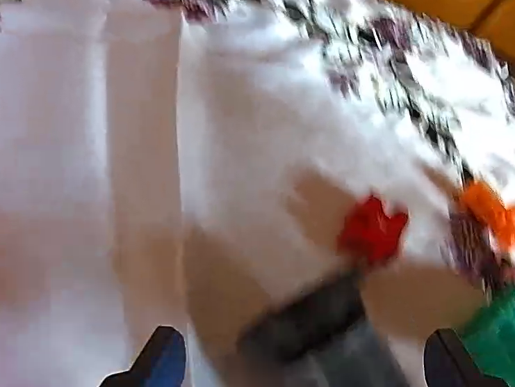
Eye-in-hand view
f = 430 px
the red block at [372, 231] grasp width: 0.034 meters
white embroidered cloth position in the image: [43, 165]
